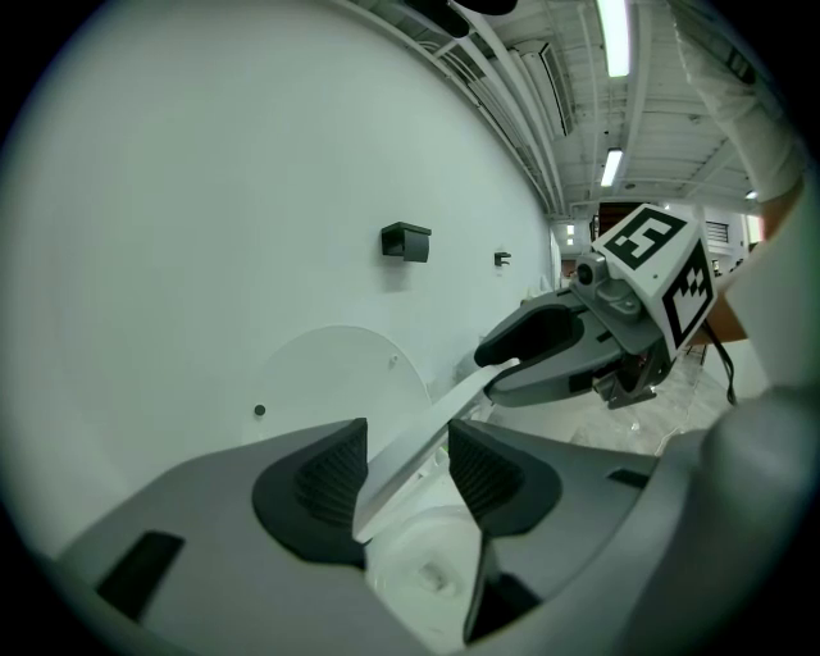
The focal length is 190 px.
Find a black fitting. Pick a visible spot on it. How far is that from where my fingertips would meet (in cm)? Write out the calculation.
Where the fingertips would meet: pixel (422, 415), depth: about 11.0 cm
Black fitting: pixel (404, 240), depth: about 63.6 cm
Forward = object depth - fingertip depth = 63.6 - 11.0 = 52.6 cm
Right of the fingertips: about -2.6 cm
Down from the fingertips: about -35.3 cm
Total distance = sqrt(forward^2 + right^2 + down^2) = sqrt(52.6^2 + (-2.6)^2 + (-35.3)^2) = 63.4 cm
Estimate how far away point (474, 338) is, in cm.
128.9
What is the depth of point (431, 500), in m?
0.346
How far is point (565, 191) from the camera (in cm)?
268.3
